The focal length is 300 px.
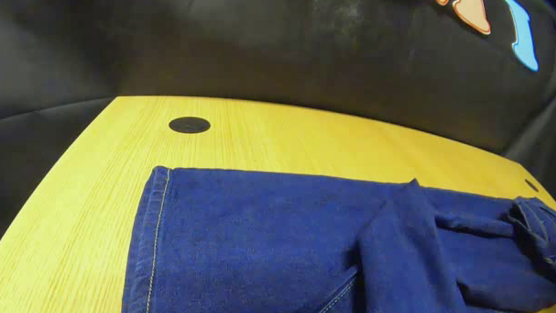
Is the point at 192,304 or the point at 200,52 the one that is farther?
the point at 200,52

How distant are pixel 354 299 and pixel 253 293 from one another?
6.8 centimetres

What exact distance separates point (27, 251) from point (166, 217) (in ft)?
0.376

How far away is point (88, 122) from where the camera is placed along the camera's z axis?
0.433 m

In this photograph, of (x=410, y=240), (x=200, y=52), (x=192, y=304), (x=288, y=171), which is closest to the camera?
(x=192, y=304)

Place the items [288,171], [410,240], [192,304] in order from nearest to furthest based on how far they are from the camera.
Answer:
[192,304], [410,240], [288,171]

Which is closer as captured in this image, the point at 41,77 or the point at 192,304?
the point at 192,304

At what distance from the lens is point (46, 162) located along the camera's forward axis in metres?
0.411

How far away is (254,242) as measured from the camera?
0.652 feet

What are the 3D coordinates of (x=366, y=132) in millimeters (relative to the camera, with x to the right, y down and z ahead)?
(154, -52, 494)

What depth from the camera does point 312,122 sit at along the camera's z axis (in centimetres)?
47.6

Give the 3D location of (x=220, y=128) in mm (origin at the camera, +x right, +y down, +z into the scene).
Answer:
(-75, -44, 386)

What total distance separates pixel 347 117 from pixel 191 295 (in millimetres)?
478

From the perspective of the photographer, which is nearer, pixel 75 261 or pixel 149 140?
pixel 75 261

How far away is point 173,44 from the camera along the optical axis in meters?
0.422

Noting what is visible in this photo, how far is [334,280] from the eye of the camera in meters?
0.179

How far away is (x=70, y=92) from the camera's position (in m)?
0.393

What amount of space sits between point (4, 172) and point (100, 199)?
38.1 cm

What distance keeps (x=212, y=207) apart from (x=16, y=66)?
43.2 centimetres

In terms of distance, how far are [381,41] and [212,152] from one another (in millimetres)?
388

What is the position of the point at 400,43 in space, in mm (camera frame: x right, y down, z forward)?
(238, -247, 477)

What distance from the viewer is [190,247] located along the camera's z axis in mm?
183

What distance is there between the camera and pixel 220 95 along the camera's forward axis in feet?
1.644
